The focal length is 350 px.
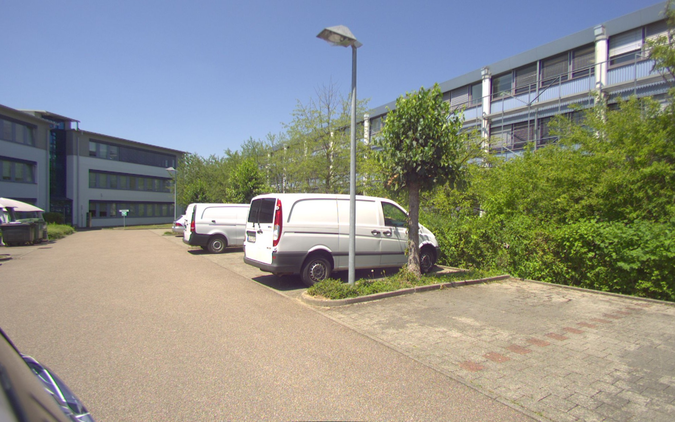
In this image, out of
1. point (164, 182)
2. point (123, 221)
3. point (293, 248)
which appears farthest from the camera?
point (164, 182)

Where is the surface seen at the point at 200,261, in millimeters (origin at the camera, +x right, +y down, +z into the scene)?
(-4233, 1608, 11273)

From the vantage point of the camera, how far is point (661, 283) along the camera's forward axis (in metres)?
6.02

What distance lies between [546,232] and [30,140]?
40126mm

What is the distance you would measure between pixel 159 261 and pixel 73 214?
3234 centimetres

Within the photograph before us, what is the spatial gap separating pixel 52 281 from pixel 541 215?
37.3 ft

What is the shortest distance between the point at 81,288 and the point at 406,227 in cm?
716

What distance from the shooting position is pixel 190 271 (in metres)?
9.21

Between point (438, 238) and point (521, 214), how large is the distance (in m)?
2.11

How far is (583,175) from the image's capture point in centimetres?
746

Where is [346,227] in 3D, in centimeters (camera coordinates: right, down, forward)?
(29, 36, 740)

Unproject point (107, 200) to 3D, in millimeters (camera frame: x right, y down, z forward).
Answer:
(-25219, -952, 39396)

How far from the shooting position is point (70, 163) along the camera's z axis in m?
36.0

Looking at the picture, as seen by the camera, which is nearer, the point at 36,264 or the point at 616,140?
the point at 616,140

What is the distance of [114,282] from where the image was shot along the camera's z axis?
7.78 m

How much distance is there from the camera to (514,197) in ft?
32.5

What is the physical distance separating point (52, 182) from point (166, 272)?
34735 millimetres

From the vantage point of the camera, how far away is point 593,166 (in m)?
7.26

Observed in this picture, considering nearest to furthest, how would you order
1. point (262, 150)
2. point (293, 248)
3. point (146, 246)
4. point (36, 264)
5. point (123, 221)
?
point (293, 248)
point (36, 264)
point (146, 246)
point (262, 150)
point (123, 221)

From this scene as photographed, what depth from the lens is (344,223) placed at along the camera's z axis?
7404 mm

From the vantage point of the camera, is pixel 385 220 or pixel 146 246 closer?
pixel 385 220

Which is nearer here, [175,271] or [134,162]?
[175,271]

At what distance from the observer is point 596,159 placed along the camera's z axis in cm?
725
